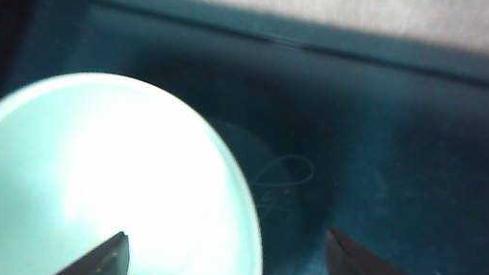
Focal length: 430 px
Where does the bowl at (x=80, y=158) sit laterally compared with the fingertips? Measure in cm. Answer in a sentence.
The left/right gap between the gripper fingers and the bowl at (x=80, y=158) measures 6.4 centimeters left.
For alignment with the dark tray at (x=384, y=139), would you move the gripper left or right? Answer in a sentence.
To center on the dark tray at (x=384, y=139), the arm must translate right.
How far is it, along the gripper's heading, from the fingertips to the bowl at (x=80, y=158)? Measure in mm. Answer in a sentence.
In the pointing direction, the distance still to close between the jaws and the bowl at (x=80, y=158) is 68 millimeters.
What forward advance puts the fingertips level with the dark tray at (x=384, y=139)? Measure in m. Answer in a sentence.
The remaining forward travel before the fingers are even with the dark tray at (x=384, y=139) is 0.060 meters.
